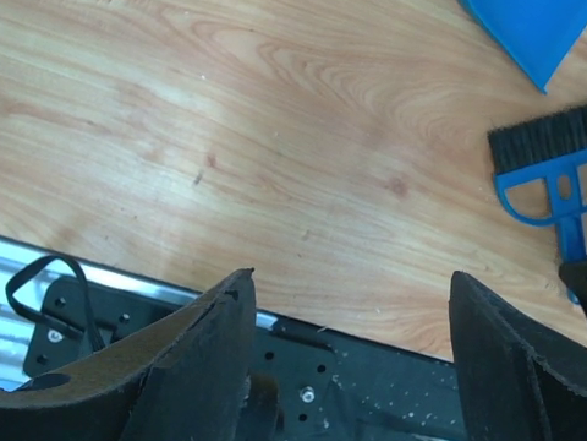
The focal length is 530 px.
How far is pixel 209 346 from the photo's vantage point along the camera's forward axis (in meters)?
0.101

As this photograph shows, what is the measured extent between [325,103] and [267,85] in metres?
0.041

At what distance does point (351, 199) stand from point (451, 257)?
0.306 ft

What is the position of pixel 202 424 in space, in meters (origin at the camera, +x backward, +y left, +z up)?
(-0.098, 0.016, -0.037)

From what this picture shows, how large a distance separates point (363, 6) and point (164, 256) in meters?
0.215

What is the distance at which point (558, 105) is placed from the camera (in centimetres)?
38.3

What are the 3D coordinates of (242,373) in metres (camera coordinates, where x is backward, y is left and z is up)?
(-0.129, 0.012, -0.037)

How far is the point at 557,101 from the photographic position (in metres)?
0.382

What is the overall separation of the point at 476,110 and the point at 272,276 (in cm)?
19.1

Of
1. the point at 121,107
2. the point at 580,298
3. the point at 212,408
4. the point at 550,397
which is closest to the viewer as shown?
the point at 550,397

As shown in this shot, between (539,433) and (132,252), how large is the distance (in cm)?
32.6

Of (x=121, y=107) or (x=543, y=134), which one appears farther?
(x=543, y=134)

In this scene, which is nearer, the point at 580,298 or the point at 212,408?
the point at 212,408

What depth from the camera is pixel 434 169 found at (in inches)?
14.97

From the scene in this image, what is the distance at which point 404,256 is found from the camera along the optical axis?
0.391m

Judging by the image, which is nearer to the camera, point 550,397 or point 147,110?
point 550,397

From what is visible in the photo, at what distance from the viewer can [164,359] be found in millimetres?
85

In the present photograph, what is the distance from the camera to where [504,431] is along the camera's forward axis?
0.288ft

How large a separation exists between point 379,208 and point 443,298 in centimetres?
9.0

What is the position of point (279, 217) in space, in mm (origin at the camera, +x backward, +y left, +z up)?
(-372, 9, 2)

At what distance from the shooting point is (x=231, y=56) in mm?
348

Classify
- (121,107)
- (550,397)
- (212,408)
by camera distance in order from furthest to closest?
(121,107)
(212,408)
(550,397)

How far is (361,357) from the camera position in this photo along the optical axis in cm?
39.9
